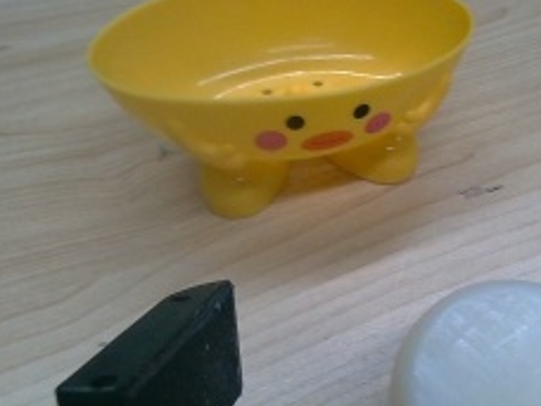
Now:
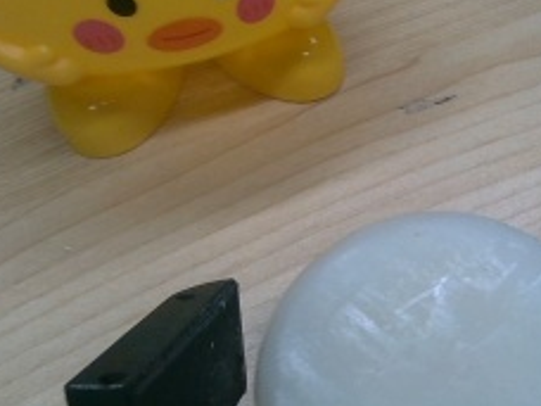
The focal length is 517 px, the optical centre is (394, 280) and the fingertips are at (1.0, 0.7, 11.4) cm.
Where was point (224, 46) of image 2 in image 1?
[347, 146]
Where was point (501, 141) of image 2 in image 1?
[538, 224]
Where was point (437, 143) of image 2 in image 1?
[490, 222]
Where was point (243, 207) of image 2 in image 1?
[346, 264]
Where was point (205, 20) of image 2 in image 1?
[343, 132]
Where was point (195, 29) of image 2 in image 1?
[335, 137]
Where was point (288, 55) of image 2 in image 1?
[379, 150]
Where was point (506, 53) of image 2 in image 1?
[540, 154]
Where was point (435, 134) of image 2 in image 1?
[488, 215]
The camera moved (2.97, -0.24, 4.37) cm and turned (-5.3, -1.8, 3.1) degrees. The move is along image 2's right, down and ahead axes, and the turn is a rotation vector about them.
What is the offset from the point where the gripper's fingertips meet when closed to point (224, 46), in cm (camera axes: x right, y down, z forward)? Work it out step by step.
Match in image 1: (347, 146)
Lens distortion: small
Corrected for the turn = (347, 146) rotated by (5.3, 1.8, -3.1) degrees = (354, 96)
Parallax in x = 354 − 224 = 130 px
Pixels from centre = 354 − 394 = -40 px
Depth = (focal length × move right − pixels from centre × move ahead) / parallax = (517 × 2.97 − (-40) × 4.37) / 130 = (1535.49 − (-174.8)) / 130 = 1710.29 / 130 = 13.2 cm
Right of the camera = (x − centre x) × depth / focal length = (224 − 394) × 13.2 / 517 = -4.3 cm
Down from the camera = (y − centre y) × depth / focal length = (46 − 280) × 13.2 / 517 = -6.0 cm
From the fingertips = (right, down, depth) − fingertips = (-4.3, -6.0, 13.2) − (1.0, 0.7, 11.4) = (-5.3, -6.7, 1.8) cm
Would closing now pinch that exact spot? no
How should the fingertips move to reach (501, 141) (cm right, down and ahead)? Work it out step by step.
Match in image 1: (538, 224)
Lens distortion: small
Corrected for the turn = (538, 224) rotated by (5.3, 1.8, -3.1) degrees = (553, 166)
Parallax in x = 553 − 501 = 52 px
Pixels from centre = 553 − 394 = 159 px
Depth = (focal length × move right − pixels from centre × move ahead) / parallax = (517 × 2.97 − 159 × 4.37) / 52 = (1535.49 − 694.83) / 52 = 840.66 / 52 = 16.2 cm
Right of the camera = (x − centre x) × depth / focal length = (501 − 394) × 16.2 / 517 = 3.4 cm
Down from the camera = (y − centre y) × depth / focal length = (141 − 280) × 16.2 / 517 = -4.4 cm
From the fingertips = (right, down, depth) − fingertips = (3.4, -4.4, 16.2) − (1.0, 0.7, 11.4) = (2.4, -5.1, 4.8) cm
Would closing now pinch that exact spot? no
